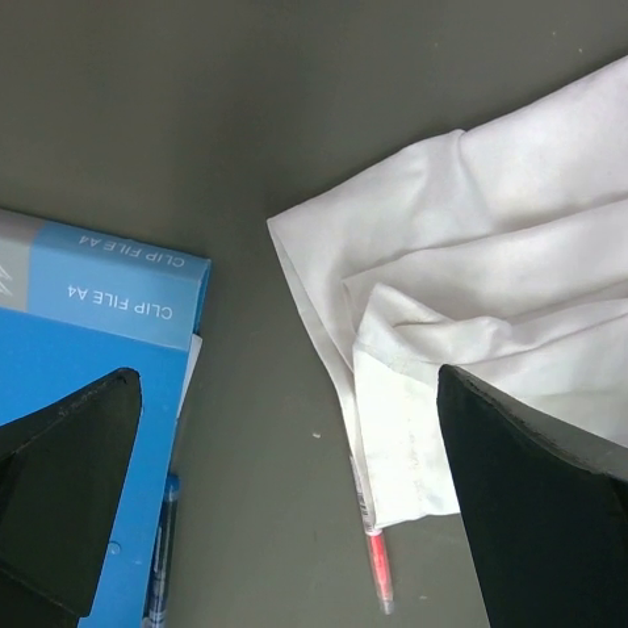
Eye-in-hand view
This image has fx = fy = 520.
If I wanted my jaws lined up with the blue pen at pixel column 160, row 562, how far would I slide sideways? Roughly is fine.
left by 0.07 metres

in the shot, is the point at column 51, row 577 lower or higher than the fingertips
lower

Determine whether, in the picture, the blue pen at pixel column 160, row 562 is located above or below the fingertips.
below

